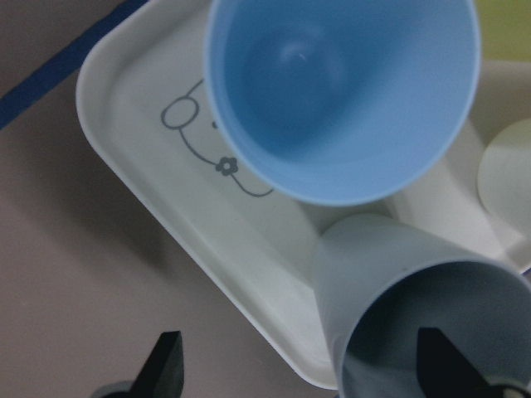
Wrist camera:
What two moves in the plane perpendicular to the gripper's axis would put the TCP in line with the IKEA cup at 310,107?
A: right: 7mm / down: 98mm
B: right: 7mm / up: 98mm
B

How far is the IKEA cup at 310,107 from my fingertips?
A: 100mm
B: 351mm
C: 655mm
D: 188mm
A

